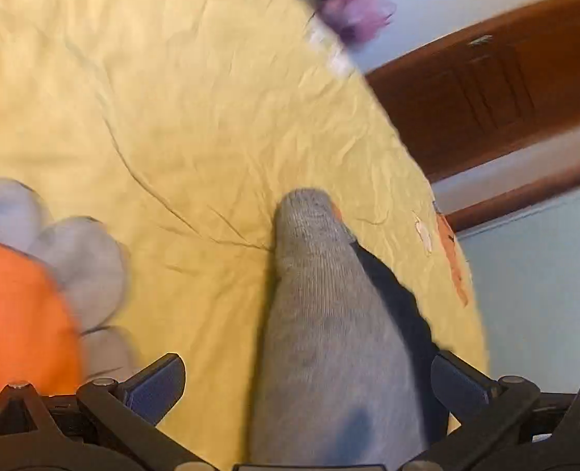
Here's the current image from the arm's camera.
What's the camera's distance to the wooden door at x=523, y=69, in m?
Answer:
1.807 m.
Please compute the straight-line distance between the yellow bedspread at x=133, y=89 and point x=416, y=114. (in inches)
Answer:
88.3 in.
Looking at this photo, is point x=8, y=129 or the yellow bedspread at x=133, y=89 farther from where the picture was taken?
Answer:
The yellow bedspread at x=133, y=89.
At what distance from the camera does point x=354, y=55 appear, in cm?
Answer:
201.9 cm.
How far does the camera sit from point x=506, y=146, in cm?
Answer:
216.9 cm.
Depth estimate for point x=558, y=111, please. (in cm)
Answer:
190.9 cm.
